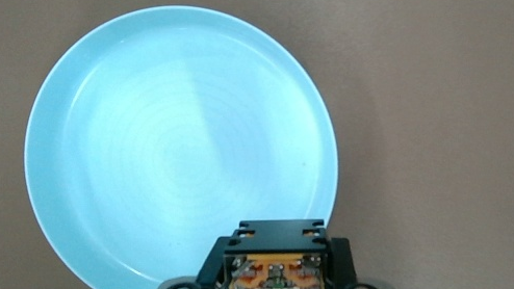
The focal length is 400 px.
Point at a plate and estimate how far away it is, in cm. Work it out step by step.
Location: (177, 127)
Edge pixels: (31, 203), (310, 80)
Size in the image = sqrt((310 - 31)**2 + (203 - 80)**2) = 305 px
Actual size ~ 18.4 cm
Depth = focal length * actual size / size in the image = 400 * 18.4 / 305 = 24.1 cm
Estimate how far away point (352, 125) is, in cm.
25.2
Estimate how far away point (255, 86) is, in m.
0.249
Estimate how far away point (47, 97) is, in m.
0.239
